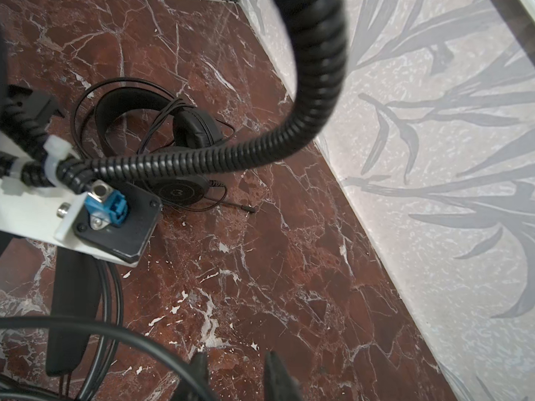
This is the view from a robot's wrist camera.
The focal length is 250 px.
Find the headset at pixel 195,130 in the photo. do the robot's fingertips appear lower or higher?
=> The robot's fingertips are lower in the photo.
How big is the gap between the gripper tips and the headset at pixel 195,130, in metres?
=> About 0.337 metres from the headset at pixel 195,130.
